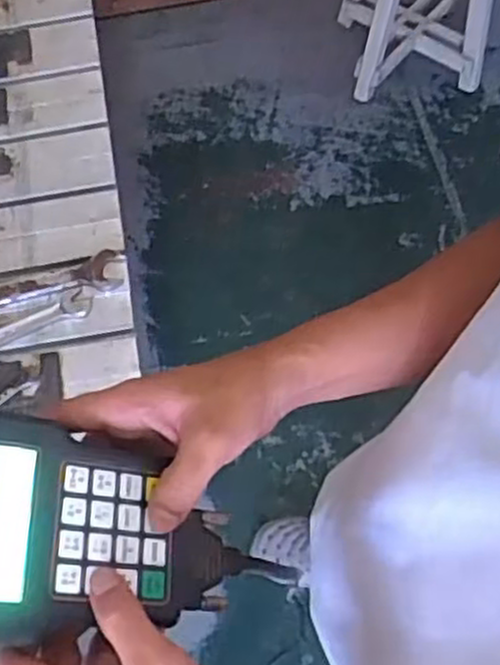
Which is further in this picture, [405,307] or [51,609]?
[405,307]

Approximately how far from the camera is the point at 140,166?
6.000 feet

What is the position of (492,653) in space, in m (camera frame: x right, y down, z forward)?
(0.100, 0.134, 0.348)

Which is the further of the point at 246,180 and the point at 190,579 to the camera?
the point at 246,180

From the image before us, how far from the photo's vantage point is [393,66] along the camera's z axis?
190.4 centimetres

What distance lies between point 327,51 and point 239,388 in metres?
1.731

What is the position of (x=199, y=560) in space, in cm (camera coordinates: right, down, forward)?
(-3.0, 12.8, 44.6)

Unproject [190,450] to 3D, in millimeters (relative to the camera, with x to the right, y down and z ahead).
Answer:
(-32, 61, 408)

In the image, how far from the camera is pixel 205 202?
1.813 m

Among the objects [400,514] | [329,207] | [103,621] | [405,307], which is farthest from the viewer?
[329,207]

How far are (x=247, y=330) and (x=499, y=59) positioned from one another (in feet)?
3.137

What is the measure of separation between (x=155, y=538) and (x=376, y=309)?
188 millimetres

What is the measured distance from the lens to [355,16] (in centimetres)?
196.9

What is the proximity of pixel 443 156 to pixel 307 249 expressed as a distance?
1.382ft

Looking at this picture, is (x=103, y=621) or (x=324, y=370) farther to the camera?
(x=324, y=370)

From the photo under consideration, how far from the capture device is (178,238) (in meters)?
1.762

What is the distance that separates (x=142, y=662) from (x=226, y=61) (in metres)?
1.842

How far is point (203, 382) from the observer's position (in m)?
0.433

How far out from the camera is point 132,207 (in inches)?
70.13

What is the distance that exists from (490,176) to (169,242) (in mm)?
757

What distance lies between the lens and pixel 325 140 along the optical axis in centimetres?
189.5

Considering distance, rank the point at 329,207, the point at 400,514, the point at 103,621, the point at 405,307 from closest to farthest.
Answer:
the point at 103,621 < the point at 400,514 < the point at 405,307 < the point at 329,207

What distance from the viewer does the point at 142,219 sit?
1.778 metres
